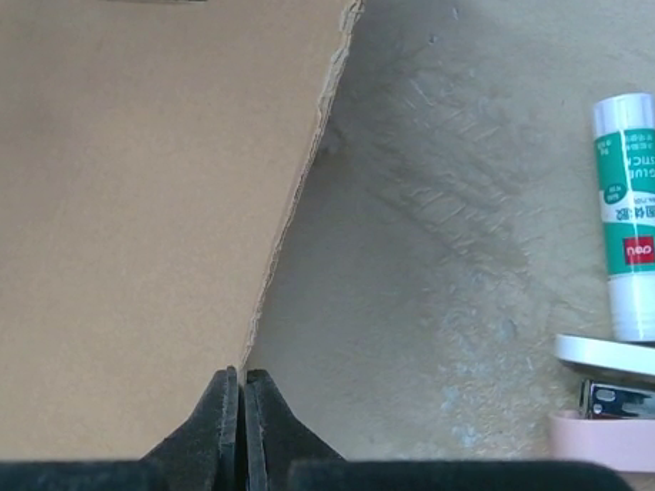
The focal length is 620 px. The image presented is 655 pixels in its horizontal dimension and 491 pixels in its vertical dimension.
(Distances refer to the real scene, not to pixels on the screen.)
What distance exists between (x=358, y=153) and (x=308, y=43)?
0.05 m

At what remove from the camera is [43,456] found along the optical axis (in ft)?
0.73

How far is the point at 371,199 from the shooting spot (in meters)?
0.24

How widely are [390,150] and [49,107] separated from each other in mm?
143

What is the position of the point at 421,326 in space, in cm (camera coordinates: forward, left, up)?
(23.5, -3.4, -3.0)

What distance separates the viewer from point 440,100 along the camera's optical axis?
0.808 ft

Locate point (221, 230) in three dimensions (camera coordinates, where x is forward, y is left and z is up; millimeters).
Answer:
(210, 37, 5)

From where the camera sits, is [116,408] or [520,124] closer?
[116,408]

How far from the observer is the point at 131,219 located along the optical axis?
0.23 meters

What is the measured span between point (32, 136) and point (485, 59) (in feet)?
0.61

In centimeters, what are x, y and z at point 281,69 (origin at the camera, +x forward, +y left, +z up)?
(21.1, 1.6, 6.0)

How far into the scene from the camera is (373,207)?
243 millimetres

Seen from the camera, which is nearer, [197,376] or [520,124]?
[197,376]

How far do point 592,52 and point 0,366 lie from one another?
25.9 cm

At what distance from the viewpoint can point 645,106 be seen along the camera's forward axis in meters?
0.22

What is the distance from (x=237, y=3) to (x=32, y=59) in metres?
0.10

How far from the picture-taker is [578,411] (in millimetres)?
213

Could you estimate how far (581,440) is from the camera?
0.661ft

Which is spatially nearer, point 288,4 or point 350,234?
point 288,4

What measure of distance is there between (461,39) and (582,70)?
0.04m

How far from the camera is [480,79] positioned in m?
0.24
